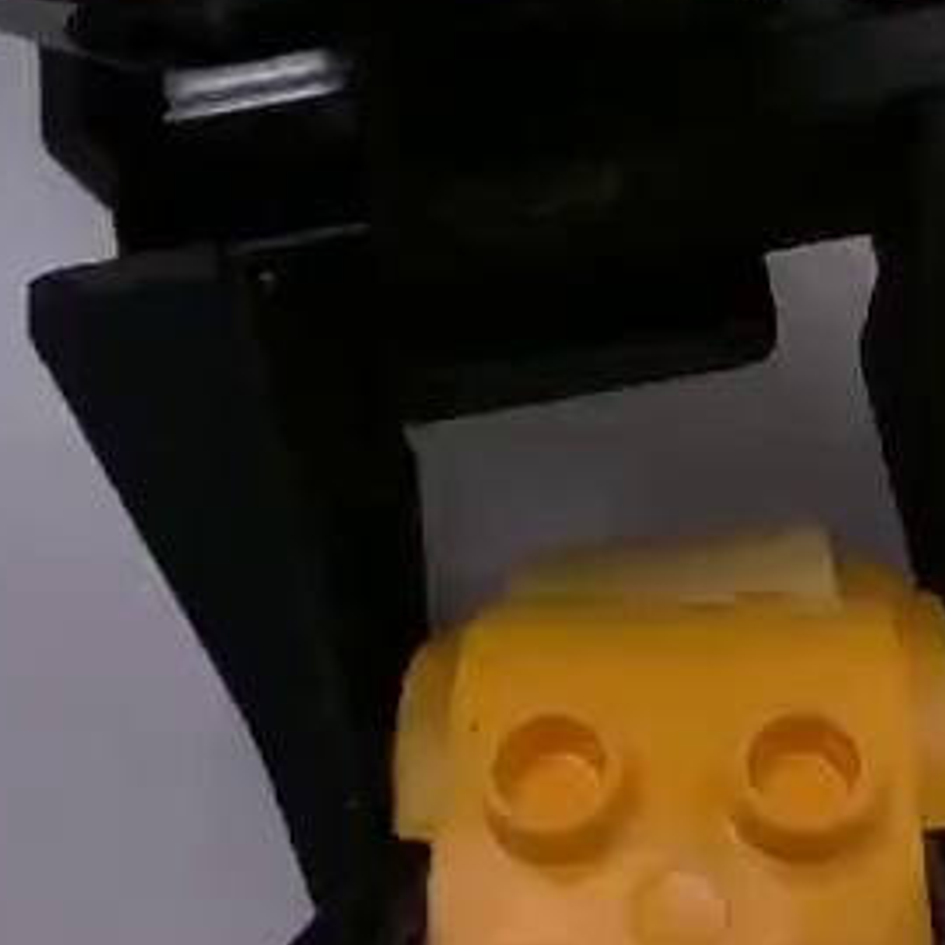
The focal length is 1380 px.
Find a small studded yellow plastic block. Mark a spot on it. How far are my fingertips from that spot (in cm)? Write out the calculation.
Where the fingertips would meet: at (693, 915), depth ~ 9.5 cm
Small studded yellow plastic block: at (673, 789), depth ~ 8.9 cm
Ahead = object depth - fingertip depth = 8.9 - 9.5 = -0.6 cm
Right of the fingertips ~ -0.1 cm
Down from the fingertips ~ -1.0 cm
Total distance = sqrt(ahead**2 + right**2 + down**2) = sqrt((-0.6)**2 + (-0.1)**2 + (-1.0)**2) = 1.2 cm
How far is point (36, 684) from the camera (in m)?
0.176
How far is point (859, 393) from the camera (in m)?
0.197
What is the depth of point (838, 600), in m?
0.104
